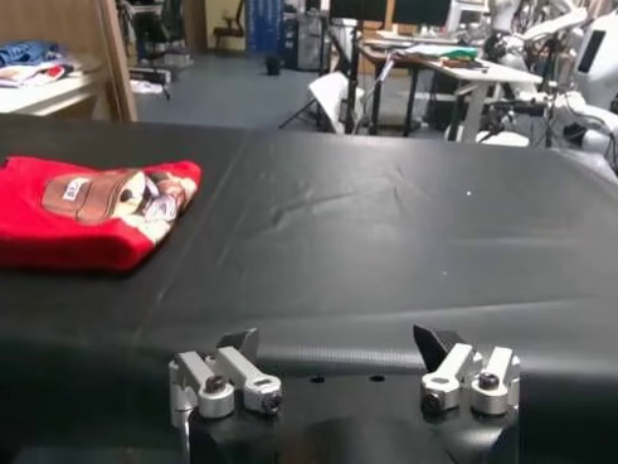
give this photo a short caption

folded red garment on a black table

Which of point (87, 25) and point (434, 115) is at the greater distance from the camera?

point (434, 115)

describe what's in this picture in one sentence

a folded red garment with a cartoon bear-like print lies on the left of a black-covered table, with gripper fingers at the bottom and a cluttered workspace with desks and robot equipment in the background.

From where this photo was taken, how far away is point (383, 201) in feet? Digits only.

1.8

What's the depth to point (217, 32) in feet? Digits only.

22.2

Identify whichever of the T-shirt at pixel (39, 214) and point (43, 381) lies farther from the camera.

T-shirt at pixel (39, 214)

